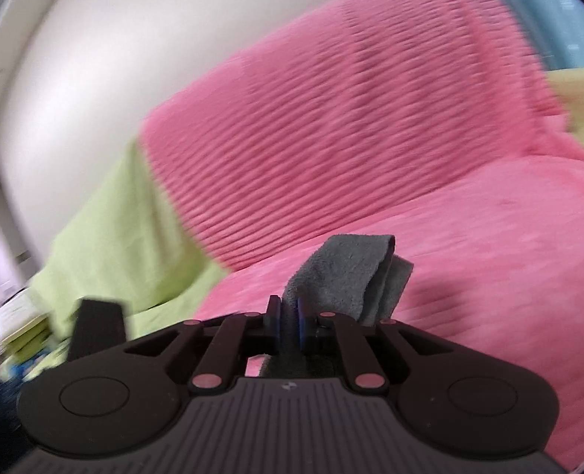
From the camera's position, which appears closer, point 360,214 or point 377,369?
point 377,369

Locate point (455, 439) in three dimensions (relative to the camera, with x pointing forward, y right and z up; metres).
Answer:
(0.034, 0.030, -0.038)

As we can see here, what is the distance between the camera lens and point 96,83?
0.777 m

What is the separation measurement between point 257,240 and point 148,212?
1.057 ft

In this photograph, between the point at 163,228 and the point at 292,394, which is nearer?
the point at 292,394

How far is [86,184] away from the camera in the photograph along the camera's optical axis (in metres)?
0.965

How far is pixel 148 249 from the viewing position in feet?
2.326

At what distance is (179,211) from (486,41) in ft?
2.455

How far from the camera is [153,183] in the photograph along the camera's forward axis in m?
0.624

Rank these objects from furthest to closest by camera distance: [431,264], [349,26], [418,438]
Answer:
[349,26] → [431,264] → [418,438]

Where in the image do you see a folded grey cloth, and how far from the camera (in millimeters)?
[350,276], 158 millimeters

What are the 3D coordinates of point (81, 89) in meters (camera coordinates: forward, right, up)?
(0.801, -0.902, 0.633)

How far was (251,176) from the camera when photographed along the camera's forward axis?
0.521m

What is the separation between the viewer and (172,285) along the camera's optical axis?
751 mm

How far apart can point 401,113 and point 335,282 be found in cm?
39.5

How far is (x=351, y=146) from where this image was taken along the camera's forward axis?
46.0 centimetres

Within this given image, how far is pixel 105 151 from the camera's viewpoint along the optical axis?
880 millimetres

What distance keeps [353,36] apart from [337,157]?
237mm
